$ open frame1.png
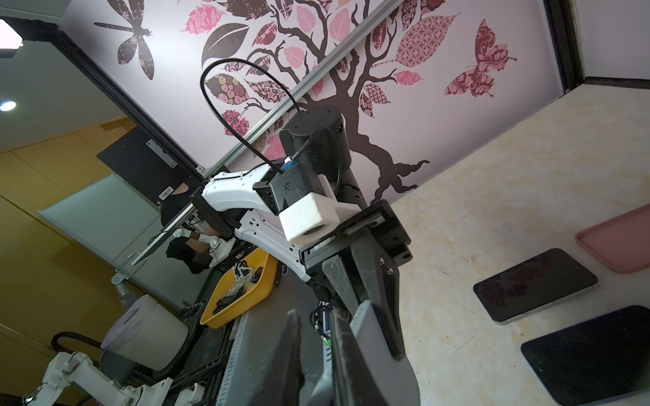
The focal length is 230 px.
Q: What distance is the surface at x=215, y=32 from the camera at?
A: roughly 598 millimetres
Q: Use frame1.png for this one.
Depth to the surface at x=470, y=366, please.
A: roughly 348 millimetres
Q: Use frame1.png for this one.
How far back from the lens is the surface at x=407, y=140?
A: roughly 722 millimetres
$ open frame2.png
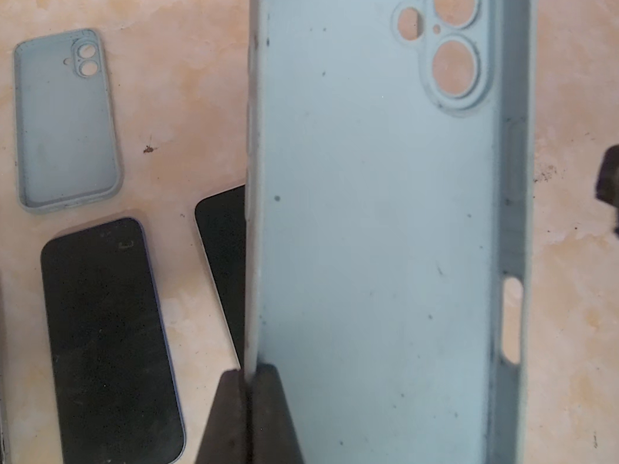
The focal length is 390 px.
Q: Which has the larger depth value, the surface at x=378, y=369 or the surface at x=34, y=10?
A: the surface at x=34, y=10
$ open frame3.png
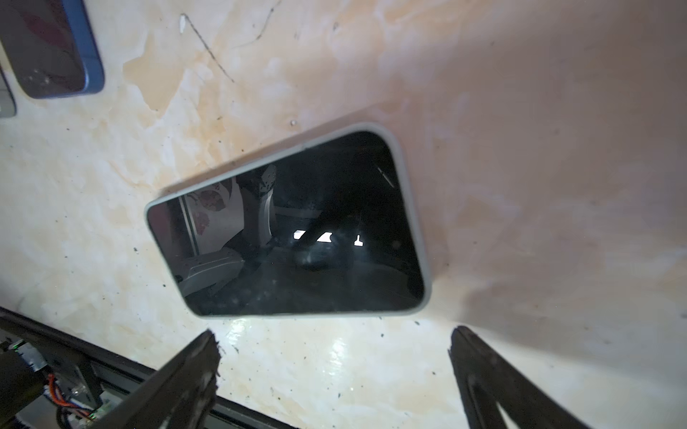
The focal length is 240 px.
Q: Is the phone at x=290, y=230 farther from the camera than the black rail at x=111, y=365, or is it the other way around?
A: the black rail
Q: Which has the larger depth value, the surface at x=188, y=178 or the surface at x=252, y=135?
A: the surface at x=188, y=178
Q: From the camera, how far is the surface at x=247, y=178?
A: roughly 107 millimetres
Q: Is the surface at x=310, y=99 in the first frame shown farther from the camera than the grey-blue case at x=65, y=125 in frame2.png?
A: yes
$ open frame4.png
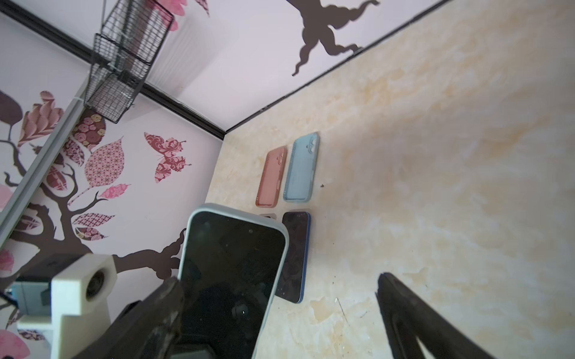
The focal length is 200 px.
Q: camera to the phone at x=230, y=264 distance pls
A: roughly 147 millimetres
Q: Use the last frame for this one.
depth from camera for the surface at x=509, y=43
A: roughly 264 millimetres
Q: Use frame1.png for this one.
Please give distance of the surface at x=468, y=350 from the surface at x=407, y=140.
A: roughly 533 millimetres
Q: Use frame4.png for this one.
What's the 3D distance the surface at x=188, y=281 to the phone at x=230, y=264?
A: roughly 35 millimetres
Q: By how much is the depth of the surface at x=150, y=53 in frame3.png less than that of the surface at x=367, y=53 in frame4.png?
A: 328 millimetres
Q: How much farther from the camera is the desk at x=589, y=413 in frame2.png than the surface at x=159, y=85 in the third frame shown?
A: 196 millimetres
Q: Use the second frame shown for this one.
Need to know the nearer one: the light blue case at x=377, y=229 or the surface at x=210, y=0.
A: the light blue case at x=377, y=229
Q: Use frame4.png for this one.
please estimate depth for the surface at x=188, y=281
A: roughly 152 millimetres
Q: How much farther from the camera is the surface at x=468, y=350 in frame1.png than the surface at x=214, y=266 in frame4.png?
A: 215 millimetres
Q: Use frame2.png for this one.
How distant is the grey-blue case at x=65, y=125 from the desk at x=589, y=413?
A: roughly 422 millimetres
